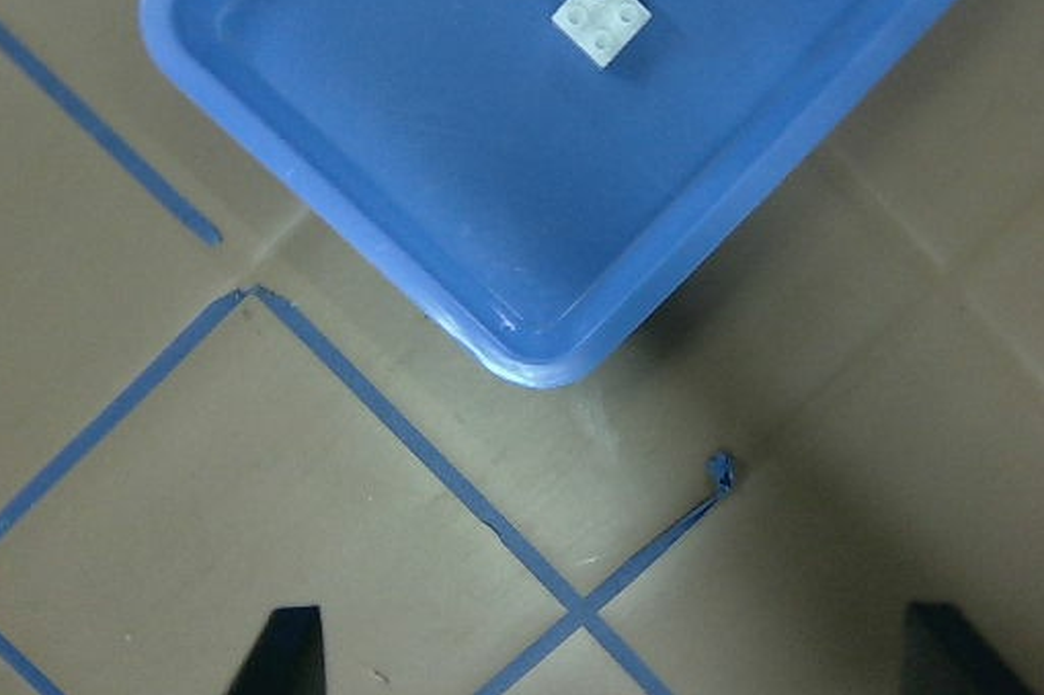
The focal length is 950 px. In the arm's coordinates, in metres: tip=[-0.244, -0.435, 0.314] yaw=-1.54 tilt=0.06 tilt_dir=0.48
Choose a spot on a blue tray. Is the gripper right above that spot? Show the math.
Blue tray: at (349, 5)
Where the gripper would land: (591, 356)
Gap right in the picture ~ -0.115 m
Gap up in the picture ~ 0.174 m
Picture right, in the arm's axes = (cos(yaw), sin(yaw)) = (cos(-1.54), sin(-1.54)) = (0.031, -1.000)
Picture up, in the arm's axes = (-sin(yaw), cos(yaw)) = (1.000, 0.031)
Move = gap right * picture right + gap up * picture up = -0.115 * (0.031, -1.000) + 0.174 * (1.000, 0.031) = (0.170, 0.120) m
Goal = tip + move = (-0.244, -0.435) + (0.170, 0.120) = (-0.074, -0.315) m
Distance to move = sqrt(0.170**2 + 0.120**2) = 0.208 m
Lined up (within 0.02 m)? 0.208 >= 0.02, so no
